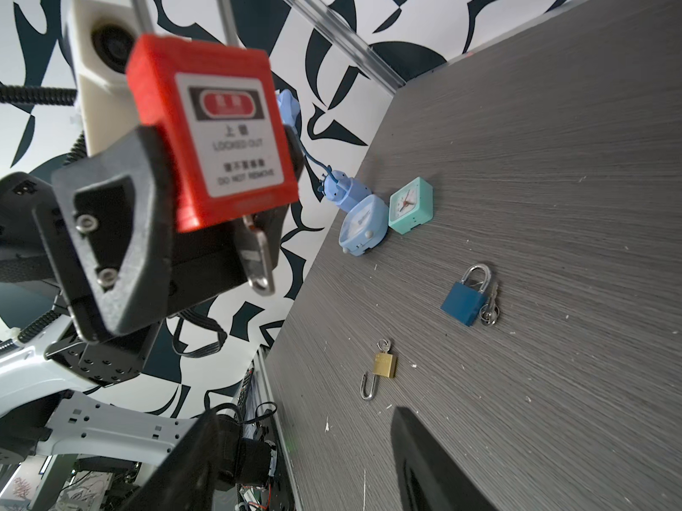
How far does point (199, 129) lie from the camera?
72 millimetres

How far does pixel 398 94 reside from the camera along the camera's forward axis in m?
0.69

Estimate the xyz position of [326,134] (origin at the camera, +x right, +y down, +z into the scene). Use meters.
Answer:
(-0.041, -0.286, 0.730)

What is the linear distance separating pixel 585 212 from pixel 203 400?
0.86 m

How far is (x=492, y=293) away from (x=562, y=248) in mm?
69

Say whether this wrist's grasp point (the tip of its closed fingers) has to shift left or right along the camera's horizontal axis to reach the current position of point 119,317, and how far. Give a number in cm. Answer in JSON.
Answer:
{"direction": "left", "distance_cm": 6.9}

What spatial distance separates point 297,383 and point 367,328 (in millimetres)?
203

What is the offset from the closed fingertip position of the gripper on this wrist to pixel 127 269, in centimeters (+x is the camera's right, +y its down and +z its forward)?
(-5.9, -4.7, -0.5)

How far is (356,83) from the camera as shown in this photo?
2.402 feet

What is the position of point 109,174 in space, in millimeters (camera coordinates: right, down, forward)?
(-72, -23, 81)

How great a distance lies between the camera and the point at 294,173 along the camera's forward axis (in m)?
0.10

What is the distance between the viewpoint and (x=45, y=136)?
1.664 ft

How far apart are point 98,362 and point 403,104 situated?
67.6 cm

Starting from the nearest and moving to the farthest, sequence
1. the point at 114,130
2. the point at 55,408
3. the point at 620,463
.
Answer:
the point at 114,130, the point at 620,463, the point at 55,408

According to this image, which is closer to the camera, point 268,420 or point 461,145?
point 461,145

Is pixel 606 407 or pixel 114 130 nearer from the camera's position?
pixel 114 130

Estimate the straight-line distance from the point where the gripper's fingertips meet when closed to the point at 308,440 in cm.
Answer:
43.0

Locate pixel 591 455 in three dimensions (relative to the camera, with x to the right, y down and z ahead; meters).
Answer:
(0.169, 0.127, 0.215)

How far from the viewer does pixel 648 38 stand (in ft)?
1.00

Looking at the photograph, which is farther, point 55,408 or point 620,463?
point 55,408

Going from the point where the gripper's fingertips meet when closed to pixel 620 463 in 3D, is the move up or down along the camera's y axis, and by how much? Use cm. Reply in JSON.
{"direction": "down", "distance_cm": 7.3}

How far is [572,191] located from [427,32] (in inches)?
17.72

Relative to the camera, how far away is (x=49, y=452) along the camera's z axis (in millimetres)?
311

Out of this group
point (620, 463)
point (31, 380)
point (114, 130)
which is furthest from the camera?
point (31, 380)

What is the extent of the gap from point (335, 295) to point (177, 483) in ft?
1.67

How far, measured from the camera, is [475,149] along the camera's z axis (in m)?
0.42

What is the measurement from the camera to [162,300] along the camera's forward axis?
100mm
